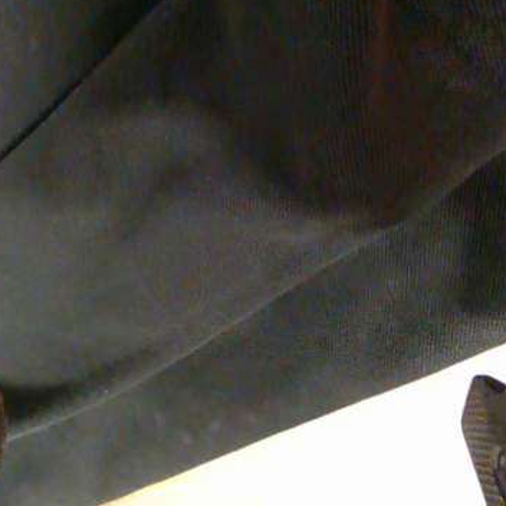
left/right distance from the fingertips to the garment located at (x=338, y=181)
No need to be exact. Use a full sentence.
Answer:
To line the gripper up with the garment located at (x=338, y=181), it needs to move 3 centimetres right.
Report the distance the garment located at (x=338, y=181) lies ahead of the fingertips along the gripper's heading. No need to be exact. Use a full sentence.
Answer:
To be level with the garment located at (x=338, y=181), the gripper must still advance 5 centimetres.
